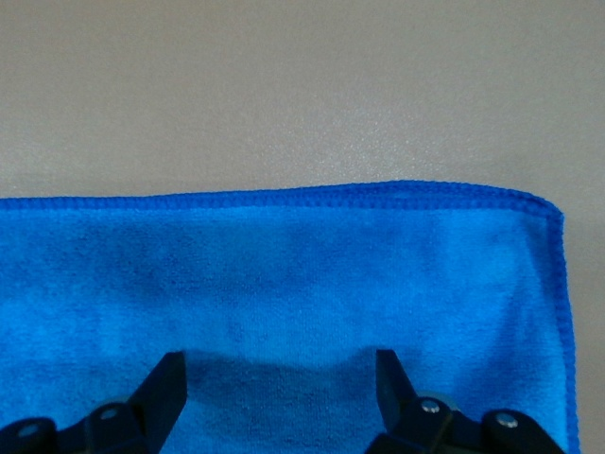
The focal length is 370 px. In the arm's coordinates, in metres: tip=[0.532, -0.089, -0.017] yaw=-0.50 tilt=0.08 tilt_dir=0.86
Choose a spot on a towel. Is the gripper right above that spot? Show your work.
Towel: pixel (280, 288)
Where the gripper would land: (280, 361)
Error right in the image ≈ 0.001 m
Error up in the image ≈ 0.036 m
Image right, in the arm's axes = (cos(yaw), sin(yaw)) = (cos(-0.50), sin(-0.50)) = (0.878, -0.479)
Image up, in the arm's axes = (-sin(yaw), cos(yaw)) = (0.479, 0.878)
Move = error right × image right + error up × image up = 0.001 × (0.878, -0.479) + 0.036 × (0.479, 0.878) = (0.018, 0.031) m
Target = tip + move = (0.532, -0.089) + (0.018, 0.031) = (0.550, -0.058) m
Length of the move = √(0.018² + 0.031²) = 0.036 m
Lined up (within 0.02 m)? 0.036 ≥ 0.02, so no
